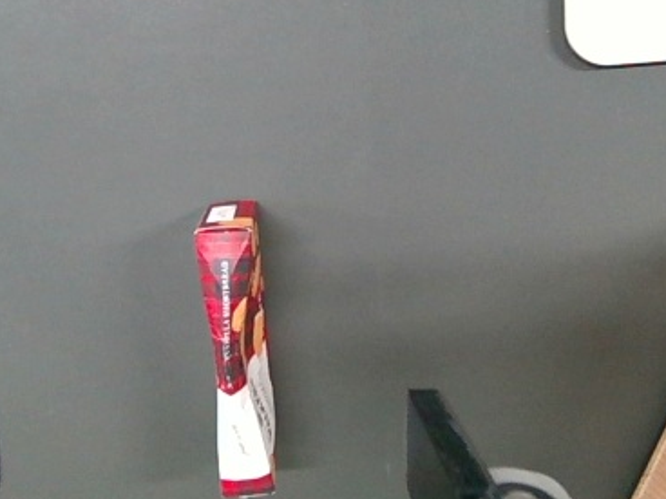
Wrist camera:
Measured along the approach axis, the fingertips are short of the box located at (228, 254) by 31.8 centimeters.
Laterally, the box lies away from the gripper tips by 0.1 centimeters right.
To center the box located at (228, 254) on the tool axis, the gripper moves 0.1 centimeters right and 5.6 centimeters down.
